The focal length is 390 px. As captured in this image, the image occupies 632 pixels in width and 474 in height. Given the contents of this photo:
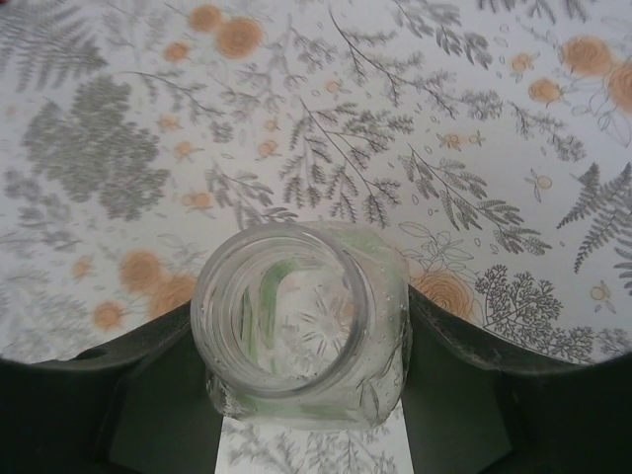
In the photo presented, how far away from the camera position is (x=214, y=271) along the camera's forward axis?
12.4cm

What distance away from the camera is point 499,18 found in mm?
281

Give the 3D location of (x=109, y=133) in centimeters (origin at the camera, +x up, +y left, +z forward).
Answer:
(8.4, 17.3, 31.9)

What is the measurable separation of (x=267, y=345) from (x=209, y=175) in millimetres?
191

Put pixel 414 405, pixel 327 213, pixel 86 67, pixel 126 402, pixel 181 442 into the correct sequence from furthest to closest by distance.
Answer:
pixel 86 67 → pixel 327 213 → pixel 414 405 → pixel 181 442 → pixel 126 402

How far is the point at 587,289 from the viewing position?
0.742 feet

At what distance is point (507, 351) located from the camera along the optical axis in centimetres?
7.9

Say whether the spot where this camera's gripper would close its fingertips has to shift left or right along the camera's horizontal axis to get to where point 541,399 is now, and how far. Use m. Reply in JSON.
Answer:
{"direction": "right", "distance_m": 0.029}

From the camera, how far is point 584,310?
0.734 ft

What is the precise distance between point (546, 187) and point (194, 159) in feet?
0.813

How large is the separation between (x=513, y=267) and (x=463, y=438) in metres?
0.192

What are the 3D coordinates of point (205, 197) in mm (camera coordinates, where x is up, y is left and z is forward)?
(28, 83, 287)

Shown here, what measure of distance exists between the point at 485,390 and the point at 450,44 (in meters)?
0.286

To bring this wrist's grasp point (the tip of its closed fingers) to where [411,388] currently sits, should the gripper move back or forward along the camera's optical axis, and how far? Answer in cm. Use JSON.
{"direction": "back", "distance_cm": 4.0}

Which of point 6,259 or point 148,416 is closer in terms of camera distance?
point 148,416

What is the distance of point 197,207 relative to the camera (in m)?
0.287

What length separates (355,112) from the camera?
28.3cm

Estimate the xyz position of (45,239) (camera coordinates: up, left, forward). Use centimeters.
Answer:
(-0.3, 21.5, 30.4)

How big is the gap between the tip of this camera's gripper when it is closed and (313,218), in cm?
12.3

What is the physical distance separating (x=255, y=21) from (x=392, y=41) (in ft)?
0.384

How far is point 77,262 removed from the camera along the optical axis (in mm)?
294

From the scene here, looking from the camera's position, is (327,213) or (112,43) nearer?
(327,213)

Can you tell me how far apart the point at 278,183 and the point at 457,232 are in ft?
0.415

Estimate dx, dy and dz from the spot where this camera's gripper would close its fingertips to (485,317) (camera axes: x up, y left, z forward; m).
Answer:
(-0.030, -0.102, 0.083)

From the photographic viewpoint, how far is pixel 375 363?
4.62 inches

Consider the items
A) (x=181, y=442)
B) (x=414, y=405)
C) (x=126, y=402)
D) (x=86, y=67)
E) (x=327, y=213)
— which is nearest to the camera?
(x=126, y=402)

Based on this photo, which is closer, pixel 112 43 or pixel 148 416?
pixel 148 416
